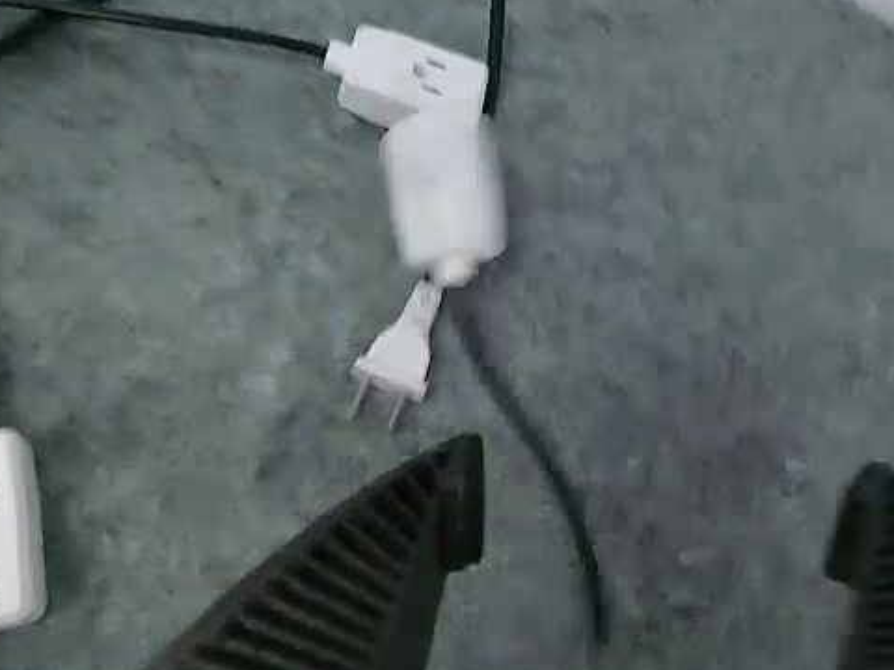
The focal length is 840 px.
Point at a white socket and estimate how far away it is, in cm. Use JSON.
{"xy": [406, 71], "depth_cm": 30.0}
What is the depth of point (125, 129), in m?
0.274
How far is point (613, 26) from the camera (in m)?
0.378
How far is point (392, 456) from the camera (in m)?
0.264
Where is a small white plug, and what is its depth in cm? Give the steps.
Pixel: (388, 367)
Edges: (381, 334), (428, 371)
Size in the image = √((428 - 381)² + (371 - 334)²) = 60 px
Actual size ≈ 2.0 cm
Distance = focal length × actual size / size in the image = 840 × 2.0 / 60 = 28.0 cm
